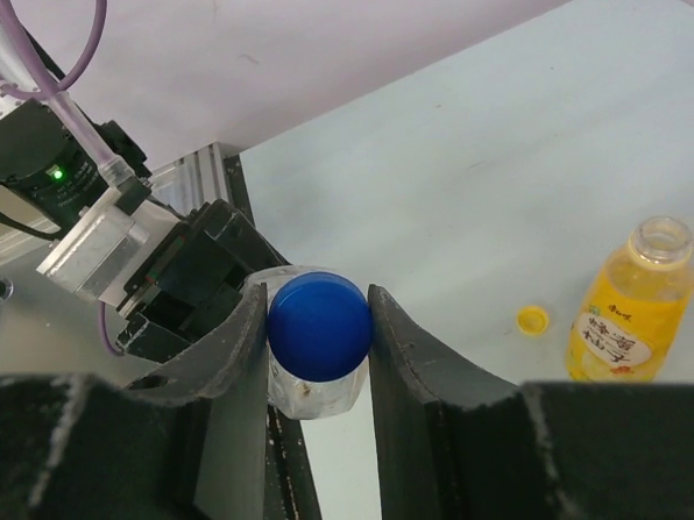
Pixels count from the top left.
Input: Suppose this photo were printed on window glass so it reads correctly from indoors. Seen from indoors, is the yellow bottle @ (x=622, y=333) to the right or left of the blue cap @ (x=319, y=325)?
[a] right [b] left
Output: [a]
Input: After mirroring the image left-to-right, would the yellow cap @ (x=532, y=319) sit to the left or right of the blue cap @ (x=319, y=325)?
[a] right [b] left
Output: [b]
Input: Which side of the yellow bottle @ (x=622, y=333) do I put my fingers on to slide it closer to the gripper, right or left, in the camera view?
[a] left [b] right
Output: [b]
